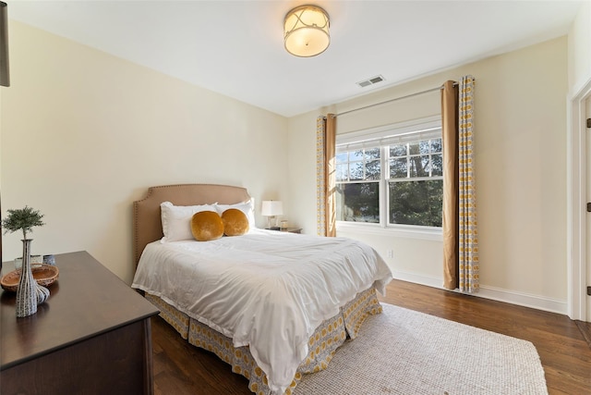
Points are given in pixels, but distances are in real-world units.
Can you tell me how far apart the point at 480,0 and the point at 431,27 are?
1.21 ft

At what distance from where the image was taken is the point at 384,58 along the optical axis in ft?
8.93

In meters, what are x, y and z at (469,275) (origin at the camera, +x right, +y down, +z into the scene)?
(1.98, 0.88, 2.76)

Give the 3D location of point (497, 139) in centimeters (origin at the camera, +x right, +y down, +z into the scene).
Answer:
(226, -65, 272)

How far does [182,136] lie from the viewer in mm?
3145

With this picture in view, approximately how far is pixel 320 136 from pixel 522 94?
8.18 ft

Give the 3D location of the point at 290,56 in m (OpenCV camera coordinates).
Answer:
(-0.06, -1.54, 2.65)

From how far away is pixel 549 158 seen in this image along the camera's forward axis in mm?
2451

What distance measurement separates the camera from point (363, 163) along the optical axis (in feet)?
12.9

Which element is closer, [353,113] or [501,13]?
[501,13]

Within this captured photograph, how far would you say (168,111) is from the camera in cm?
302

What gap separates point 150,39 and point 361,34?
2029 millimetres

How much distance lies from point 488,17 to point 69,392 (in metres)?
3.52

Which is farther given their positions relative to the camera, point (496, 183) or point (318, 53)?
point (496, 183)

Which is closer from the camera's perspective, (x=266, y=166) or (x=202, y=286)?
(x=202, y=286)

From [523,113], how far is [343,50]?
2017mm

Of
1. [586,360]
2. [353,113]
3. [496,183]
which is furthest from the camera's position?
[353,113]

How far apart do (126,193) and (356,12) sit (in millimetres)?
2876

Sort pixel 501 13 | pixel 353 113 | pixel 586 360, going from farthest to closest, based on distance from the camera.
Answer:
pixel 353 113
pixel 501 13
pixel 586 360

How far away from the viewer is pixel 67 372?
0.80 metres

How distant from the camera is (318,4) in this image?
1931 millimetres

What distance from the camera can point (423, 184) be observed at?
3.34m

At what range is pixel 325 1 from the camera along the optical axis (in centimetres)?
190
